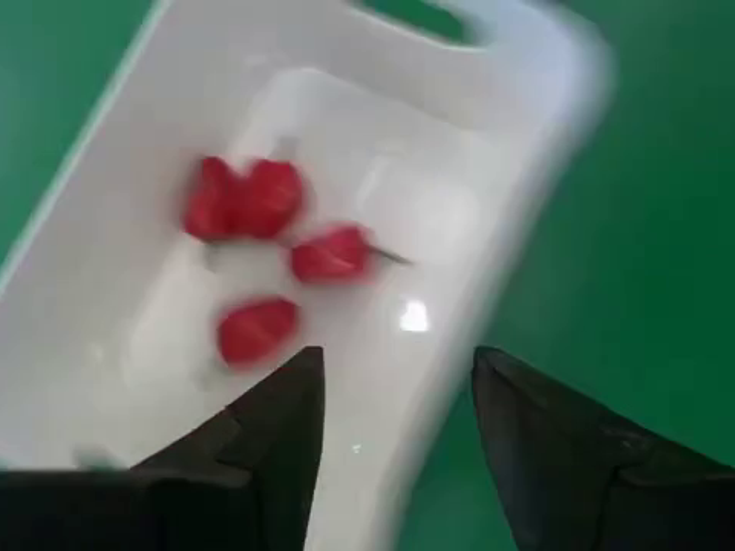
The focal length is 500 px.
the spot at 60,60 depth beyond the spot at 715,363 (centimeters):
3
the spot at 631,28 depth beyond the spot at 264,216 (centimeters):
3
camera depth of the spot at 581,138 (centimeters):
23
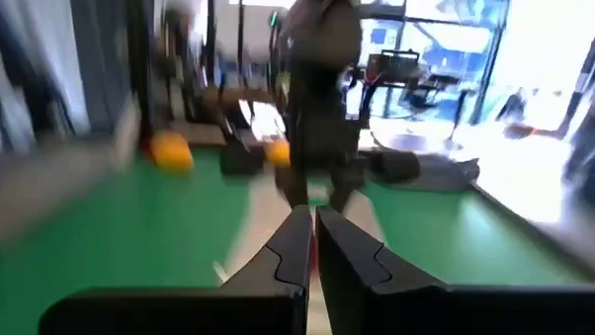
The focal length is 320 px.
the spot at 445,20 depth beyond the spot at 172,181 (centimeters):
249
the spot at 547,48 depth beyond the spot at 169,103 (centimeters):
219
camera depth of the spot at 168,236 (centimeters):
44
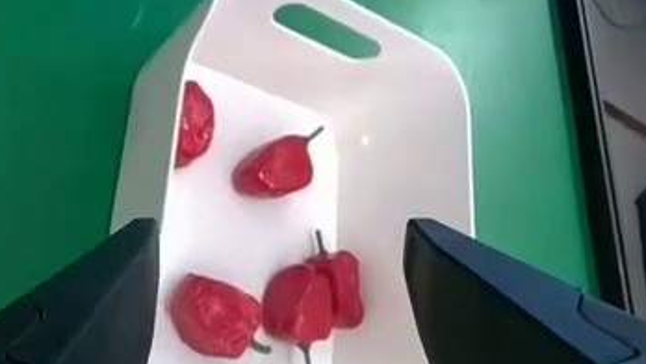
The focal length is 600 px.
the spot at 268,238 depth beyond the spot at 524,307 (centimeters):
22
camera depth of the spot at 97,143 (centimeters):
25
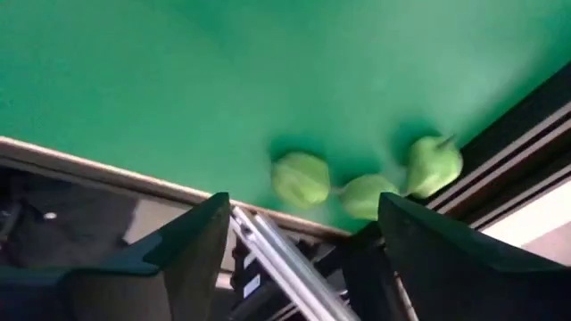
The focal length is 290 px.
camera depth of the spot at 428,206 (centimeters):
22
